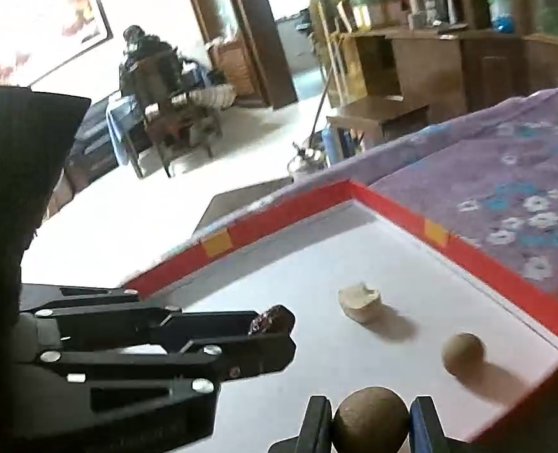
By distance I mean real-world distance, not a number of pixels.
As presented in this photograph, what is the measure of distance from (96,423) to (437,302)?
211 mm

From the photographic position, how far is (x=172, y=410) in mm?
98

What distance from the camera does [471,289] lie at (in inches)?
9.08

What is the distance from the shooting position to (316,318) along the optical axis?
0.25 m

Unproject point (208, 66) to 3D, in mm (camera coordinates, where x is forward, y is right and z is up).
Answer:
(4488, -920, 1958)

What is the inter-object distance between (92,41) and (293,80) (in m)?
2.56

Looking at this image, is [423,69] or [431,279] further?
[423,69]

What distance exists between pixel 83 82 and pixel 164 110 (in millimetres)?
2055

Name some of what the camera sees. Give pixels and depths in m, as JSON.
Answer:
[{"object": "brown round fruit", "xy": [369, 428], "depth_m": 0.099}]

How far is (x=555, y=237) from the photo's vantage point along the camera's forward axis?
9.99 inches

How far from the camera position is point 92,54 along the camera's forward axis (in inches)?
160.26

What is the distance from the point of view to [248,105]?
4206 mm

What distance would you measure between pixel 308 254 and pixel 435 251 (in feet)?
0.34

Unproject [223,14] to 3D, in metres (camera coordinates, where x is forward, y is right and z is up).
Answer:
(4.043, -0.748, 2.442)

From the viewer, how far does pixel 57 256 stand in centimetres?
282.1

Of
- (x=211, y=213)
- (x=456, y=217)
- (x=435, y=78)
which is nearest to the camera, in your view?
(x=456, y=217)

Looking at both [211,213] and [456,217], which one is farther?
[211,213]

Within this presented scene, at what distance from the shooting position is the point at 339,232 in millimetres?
334
